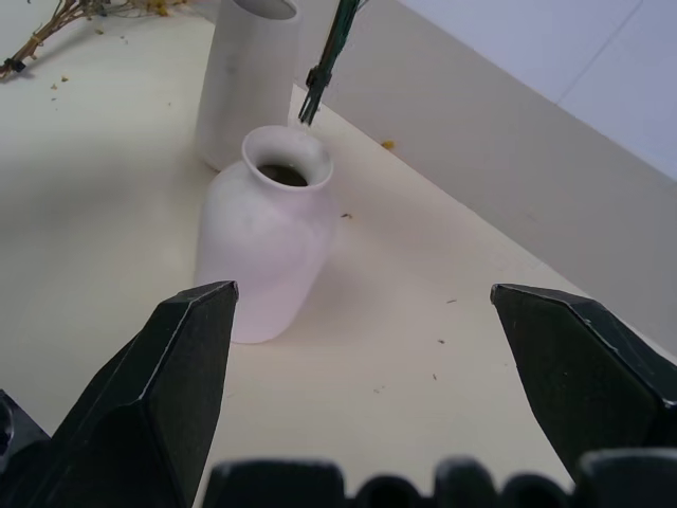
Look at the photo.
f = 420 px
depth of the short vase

209 millimeters.

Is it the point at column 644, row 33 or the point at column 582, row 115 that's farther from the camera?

The point at column 582, row 115.

